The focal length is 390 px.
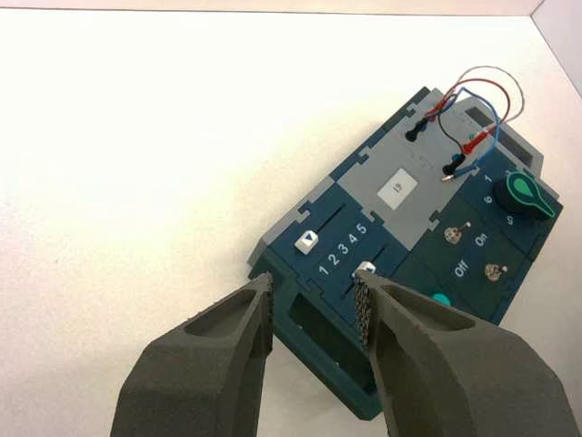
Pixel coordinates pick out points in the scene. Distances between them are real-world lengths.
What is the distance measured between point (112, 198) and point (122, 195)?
0.011 meters

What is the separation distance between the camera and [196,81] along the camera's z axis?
49.6 cm

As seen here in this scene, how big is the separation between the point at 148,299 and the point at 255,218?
14.2 cm

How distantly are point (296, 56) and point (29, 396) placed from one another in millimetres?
498

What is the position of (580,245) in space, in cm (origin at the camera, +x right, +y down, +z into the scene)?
(41.0, 3.8, 55.4)

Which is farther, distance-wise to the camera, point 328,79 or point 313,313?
point 328,79

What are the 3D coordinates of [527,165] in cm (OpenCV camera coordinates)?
(28.8, -6.5, 47.7)

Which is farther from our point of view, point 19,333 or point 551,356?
point 551,356

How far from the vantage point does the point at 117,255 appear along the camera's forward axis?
1.280ft

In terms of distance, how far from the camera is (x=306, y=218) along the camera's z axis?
0.362 meters

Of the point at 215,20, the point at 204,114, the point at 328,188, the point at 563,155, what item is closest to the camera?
the point at 328,188

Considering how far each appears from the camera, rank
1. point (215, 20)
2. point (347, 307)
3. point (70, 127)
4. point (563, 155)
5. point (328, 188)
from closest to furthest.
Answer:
1. point (347, 307)
2. point (328, 188)
3. point (70, 127)
4. point (215, 20)
5. point (563, 155)

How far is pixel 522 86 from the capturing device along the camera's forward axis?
26.06 inches

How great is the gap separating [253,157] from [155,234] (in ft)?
0.485

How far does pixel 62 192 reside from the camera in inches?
15.77

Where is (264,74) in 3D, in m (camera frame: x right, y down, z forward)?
(-0.036, -0.194, 0.528)

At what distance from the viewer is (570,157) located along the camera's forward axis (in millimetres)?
624

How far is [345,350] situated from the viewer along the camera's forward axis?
1.073 feet

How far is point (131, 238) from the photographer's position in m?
0.401

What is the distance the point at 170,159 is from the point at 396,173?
25.0cm

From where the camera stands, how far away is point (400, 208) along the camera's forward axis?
15.55 inches

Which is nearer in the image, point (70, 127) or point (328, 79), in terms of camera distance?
point (70, 127)

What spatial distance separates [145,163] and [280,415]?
11.76 inches
